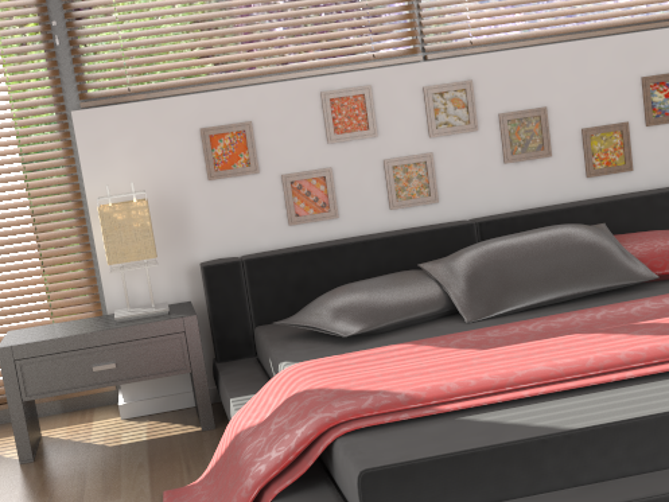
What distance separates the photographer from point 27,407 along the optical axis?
429 centimetres

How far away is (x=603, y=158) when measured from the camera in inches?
193

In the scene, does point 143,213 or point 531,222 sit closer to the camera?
point 143,213

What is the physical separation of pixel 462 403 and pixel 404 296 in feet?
4.12

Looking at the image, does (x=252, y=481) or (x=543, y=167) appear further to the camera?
(x=543, y=167)

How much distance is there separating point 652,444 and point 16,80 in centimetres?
312

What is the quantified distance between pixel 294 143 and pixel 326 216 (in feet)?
1.02

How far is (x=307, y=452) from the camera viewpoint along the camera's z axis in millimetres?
2814

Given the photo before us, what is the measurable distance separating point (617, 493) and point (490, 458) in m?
0.27

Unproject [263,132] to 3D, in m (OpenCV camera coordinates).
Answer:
(-0.28, -0.46, 4.67)

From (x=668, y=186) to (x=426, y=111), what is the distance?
108cm

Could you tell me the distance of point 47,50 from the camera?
190 inches

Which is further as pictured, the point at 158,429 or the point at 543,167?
the point at 543,167

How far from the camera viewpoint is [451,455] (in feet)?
8.21

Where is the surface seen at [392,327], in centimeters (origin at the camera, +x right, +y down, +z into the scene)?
(19, 26, 398)

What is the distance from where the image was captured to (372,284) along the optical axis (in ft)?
13.6

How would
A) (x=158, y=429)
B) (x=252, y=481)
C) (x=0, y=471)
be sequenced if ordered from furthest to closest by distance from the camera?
(x=158, y=429) → (x=0, y=471) → (x=252, y=481)

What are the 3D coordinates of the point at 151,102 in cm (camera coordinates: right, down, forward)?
(-70, -56, 459)

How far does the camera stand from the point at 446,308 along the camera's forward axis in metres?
4.08

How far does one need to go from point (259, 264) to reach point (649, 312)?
1.57m

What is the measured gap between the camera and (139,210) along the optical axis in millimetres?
4320

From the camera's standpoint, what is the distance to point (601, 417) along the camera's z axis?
261cm

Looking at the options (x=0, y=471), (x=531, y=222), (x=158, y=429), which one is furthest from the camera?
(x=531, y=222)
